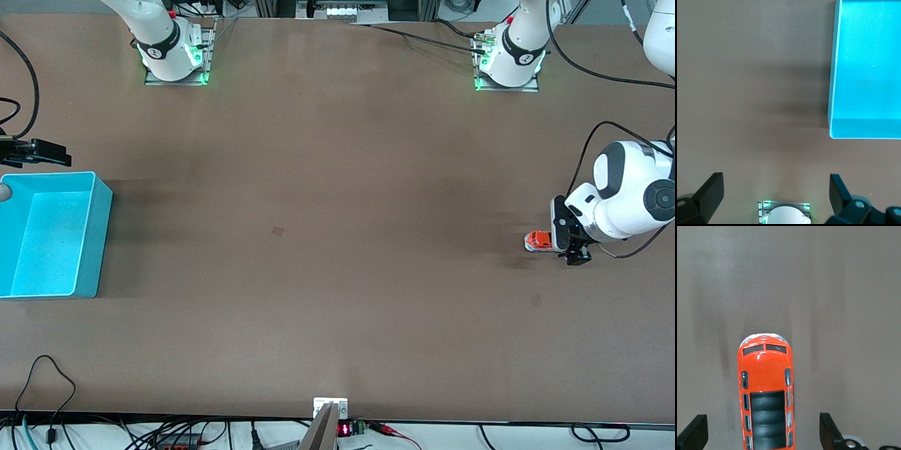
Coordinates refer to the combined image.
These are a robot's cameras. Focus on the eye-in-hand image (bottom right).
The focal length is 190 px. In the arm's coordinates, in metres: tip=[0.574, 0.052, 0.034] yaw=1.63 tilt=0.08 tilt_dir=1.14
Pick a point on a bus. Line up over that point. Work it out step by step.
Bus: pixel (765, 397)
Spot straight below the gripper: (764, 417)
Gap right in the picture: about 0.001 m
Gap up in the picture: about 0.024 m
Picture right, in the arm's axes = (cos(yaw), sin(yaw)) = (cos(1.63), sin(1.63)) = (-0.059, 0.998)
Picture up, in the arm's axes = (-sin(yaw), cos(yaw)) = (-0.998, -0.059)
Move = gap right * picture right + gap up * picture up = 0.001 * (-0.059, 0.998) + 0.024 * (-0.998, -0.059) = (-0.024, 0.000) m
New position = tip + move = (0.574, 0.052) + (-0.024, 0.000) = (0.550, 0.052) m
Length of the move = sqrt((-0.024)^2 + 0.000^2) = 0.024 m
Lined up already (within 0.02 m)? 0.024 >= 0.02, so no
